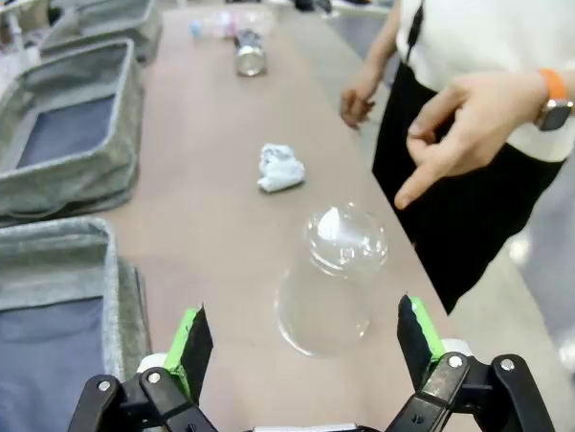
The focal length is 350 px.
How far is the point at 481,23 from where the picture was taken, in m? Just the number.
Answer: 0.331
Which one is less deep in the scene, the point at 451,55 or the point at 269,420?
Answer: point at 269,420
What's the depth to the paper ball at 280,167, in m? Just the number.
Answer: 0.375
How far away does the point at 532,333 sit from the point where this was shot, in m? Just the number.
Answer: 1.184
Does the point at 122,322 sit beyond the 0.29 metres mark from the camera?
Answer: no
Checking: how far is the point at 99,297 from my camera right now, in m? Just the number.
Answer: 0.279
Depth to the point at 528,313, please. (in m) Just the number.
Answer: 1.248
